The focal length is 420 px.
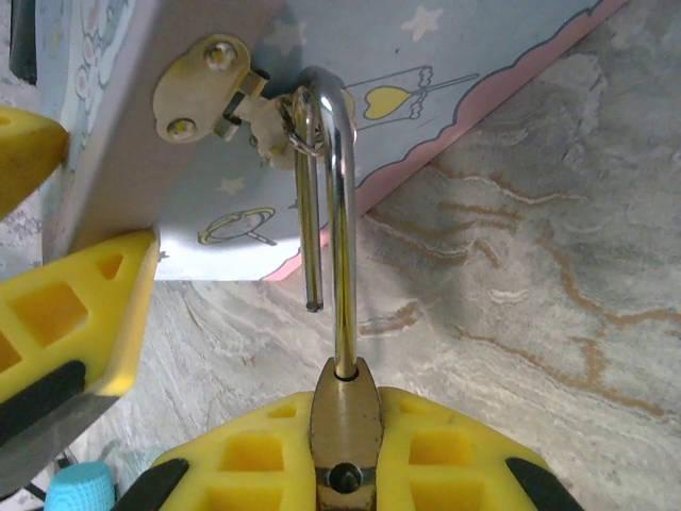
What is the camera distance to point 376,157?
9.9 cm

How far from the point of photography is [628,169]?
0.077 m

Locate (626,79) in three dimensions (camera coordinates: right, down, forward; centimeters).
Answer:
(5.4, -3.3, 7.8)

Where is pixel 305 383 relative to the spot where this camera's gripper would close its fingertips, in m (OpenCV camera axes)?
(-0.014, 0.010, 0.053)

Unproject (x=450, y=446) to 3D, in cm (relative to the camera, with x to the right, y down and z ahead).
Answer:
(1.9, 3.3, 7.2)

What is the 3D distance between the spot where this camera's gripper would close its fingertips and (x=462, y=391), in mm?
29

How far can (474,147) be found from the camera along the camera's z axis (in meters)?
0.101

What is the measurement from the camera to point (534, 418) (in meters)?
0.088

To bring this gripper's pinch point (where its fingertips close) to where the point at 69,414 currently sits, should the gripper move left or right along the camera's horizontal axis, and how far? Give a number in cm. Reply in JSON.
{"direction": "left", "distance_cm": 5.1}

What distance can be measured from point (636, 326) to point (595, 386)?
0.046 feet

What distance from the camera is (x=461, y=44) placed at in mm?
75

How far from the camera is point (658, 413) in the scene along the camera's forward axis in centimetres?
7.2

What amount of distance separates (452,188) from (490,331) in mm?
36

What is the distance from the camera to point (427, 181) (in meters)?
0.111

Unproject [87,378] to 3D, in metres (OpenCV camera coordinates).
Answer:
(-0.046, 0.022, 0.074)

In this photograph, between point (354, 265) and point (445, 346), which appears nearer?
point (354, 265)

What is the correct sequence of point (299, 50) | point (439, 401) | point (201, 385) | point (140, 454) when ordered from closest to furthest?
point (299, 50) → point (439, 401) → point (201, 385) → point (140, 454)

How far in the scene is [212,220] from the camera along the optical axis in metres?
0.104

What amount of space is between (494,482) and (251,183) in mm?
73

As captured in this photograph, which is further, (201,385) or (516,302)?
(201,385)

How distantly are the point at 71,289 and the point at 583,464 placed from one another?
0.107m

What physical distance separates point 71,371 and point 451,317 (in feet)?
0.268

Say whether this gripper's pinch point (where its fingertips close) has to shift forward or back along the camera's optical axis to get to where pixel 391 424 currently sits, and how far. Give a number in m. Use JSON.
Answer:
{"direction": "back", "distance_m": 0.018}

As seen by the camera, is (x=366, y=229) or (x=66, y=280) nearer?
(x=66, y=280)

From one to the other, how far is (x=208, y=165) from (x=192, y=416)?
0.175 m

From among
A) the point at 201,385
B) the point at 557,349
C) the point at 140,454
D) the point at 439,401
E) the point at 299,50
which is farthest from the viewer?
the point at 140,454

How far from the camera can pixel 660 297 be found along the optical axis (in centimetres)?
7.3
